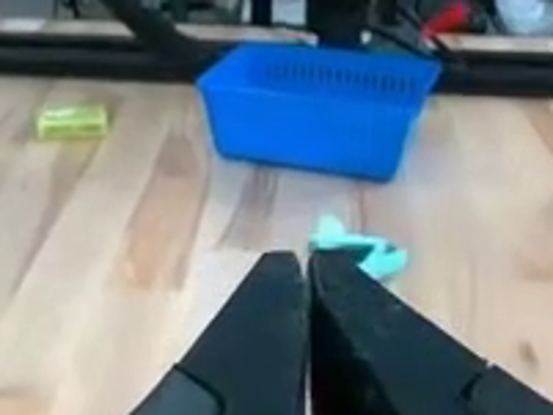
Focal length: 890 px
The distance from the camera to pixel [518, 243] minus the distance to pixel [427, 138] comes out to -139 mm.
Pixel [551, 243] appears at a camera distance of 530 mm.
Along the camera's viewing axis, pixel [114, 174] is 599 mm out.
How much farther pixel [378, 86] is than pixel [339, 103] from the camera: 90 mm.
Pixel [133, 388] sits 399 mm from the camera.
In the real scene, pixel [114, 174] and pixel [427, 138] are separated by 234 mm, point to point.
